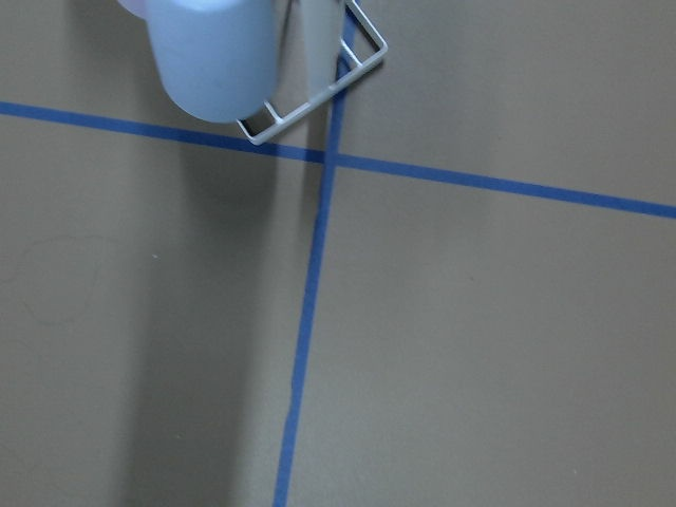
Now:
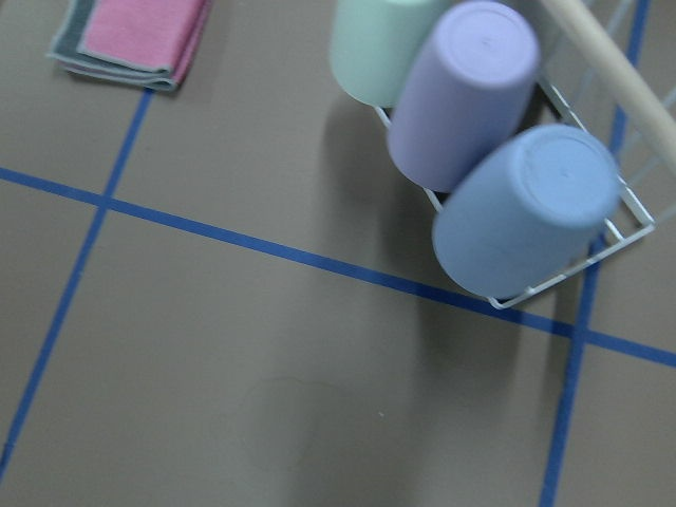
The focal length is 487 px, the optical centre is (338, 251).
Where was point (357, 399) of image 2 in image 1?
[132, 245]
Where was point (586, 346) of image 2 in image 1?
[337, 169]
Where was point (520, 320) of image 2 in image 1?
[277, 153]
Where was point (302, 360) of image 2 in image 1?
[74, 217]
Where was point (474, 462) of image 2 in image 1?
[244, 284]
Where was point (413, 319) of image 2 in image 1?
[177, 164]
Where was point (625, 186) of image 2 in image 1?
[364, 14]
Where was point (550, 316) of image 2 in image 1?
[304, 145]
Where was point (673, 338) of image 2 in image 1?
[410, 152]
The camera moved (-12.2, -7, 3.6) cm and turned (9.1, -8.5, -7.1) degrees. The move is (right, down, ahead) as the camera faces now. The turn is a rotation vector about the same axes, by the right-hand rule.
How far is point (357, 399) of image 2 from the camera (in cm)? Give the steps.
In image 1: (132, 245)
Lens distortion: small
With the camera's turn undone = (132, 245) rotated by (-9.1, 8.5, 7.1) degrees = (209, 301)
Parallax in x = 209 - 357 = -148 px
Pixels from centre = 209 - 338 = -129 px
Depth = (focal length * move right - pixels from centre * move ahead) / parallax = (487 * (-12.2) - (-129) * 3.6) / (-148) = (-5941.4 - (-464.4)) / (-148) = -5477 / (-148) = 37.0 cm
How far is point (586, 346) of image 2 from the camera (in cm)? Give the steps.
In image 1: (337, 169)
Lens distortion: small
With the camera's turn undone = (337, 169) rotated by (-9.1, 8.5, 7.1) degrees = (415, 252)
Parallax in x = 415 - 586 = -171 px
Pixels from centre = 415 - 338 = 77 px
Depth = (focal length * move right - pixels from centre * move ahead) / parallax = (487 * (-12.2) - 77 * 3.6) / (-171) = (-5941.4 - 277.2) / (-171) = -6218.6 / (-171) = 36.4 cm
